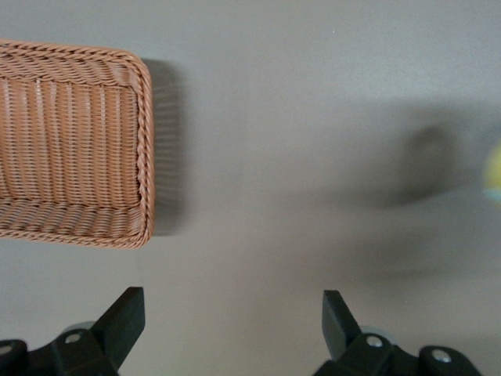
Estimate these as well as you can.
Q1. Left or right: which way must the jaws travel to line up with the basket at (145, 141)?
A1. Pretty sure it's left.

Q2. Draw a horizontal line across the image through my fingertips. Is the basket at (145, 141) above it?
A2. Yes.

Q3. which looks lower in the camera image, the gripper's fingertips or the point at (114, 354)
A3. The point at (114, 354) is lower in the camera image.

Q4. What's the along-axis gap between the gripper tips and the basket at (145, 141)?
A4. Roughly 8.2 inches.

